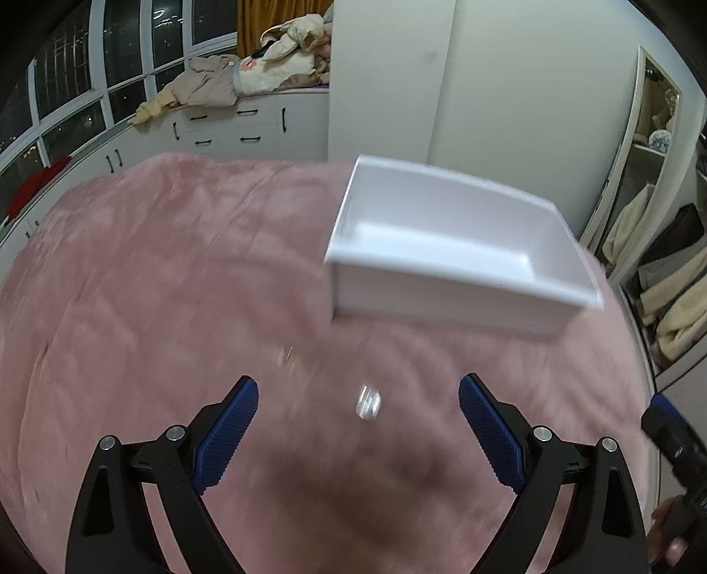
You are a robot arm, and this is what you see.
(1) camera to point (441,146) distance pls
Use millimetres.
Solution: about 927 mm
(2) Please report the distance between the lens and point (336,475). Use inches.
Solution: about 7.8 in
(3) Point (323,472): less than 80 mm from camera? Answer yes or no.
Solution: no
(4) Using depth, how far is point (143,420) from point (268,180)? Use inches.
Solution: about 17.3 in
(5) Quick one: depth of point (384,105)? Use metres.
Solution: about 0.745 m
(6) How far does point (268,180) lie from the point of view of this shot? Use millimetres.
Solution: about 454 mm
